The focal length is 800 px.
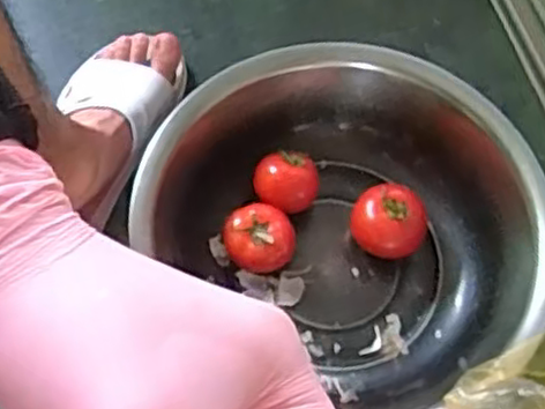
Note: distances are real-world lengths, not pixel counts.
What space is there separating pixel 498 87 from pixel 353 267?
299 mm

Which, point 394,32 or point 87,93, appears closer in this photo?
point 87,93

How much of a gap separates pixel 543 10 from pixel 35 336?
3.081 ft

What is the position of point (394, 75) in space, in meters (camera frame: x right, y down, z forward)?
(0.121, -0.129, 0.799)

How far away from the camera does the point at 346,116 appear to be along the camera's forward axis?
0.823 meters

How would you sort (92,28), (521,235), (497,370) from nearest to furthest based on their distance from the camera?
1. (497,370)
2. (521,235)
3. (92,28)

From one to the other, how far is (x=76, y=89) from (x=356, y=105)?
0.290 meters

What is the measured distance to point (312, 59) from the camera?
796 mm

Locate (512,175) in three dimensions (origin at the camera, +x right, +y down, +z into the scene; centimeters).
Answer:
(23.1, -2.9, 78.0)

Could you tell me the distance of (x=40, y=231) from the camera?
0.214 metres

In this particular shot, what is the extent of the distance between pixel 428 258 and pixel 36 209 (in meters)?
0.652

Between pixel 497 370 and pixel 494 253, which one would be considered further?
pixel 494 253

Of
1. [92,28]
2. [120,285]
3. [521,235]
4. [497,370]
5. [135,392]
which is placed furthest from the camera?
[92,28]

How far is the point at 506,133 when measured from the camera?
0.774m

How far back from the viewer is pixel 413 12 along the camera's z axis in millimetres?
960

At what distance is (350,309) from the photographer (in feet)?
2.606

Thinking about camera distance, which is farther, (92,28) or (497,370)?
(92,28)

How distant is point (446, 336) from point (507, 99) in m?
0.313

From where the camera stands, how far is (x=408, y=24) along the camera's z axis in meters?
0.957

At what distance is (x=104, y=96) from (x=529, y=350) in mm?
459

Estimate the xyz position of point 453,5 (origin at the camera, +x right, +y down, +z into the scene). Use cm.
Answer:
(21.7, -24.0, 96.5)

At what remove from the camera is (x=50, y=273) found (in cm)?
20.7

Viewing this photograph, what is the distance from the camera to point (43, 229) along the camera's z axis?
0.215 metres
